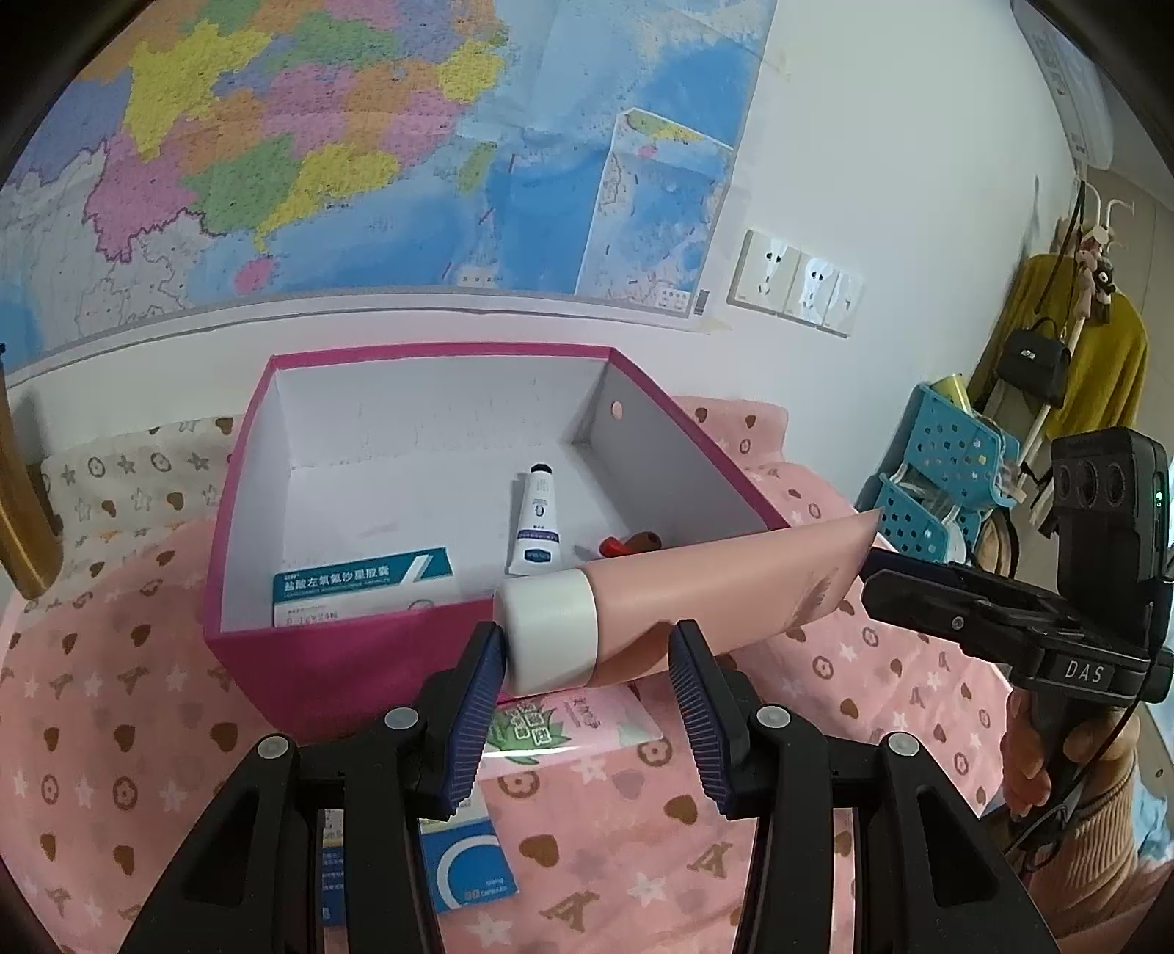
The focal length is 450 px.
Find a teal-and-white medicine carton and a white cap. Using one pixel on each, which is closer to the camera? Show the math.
Teal-and-white medicine carton: at (359, 583), depth ≈ 24.5 cm
White cap: at (549, 631), depth ≈ 11.1 cm
Comparison: 11.1 < 24.5
Answer: white cap
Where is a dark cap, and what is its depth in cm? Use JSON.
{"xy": [541, 468], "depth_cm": 36.2}
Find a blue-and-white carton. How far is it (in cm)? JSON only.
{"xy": [470, 865], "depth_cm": 14.3}
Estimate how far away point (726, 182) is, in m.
0.334
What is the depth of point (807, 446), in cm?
66.0
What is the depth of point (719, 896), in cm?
16.3
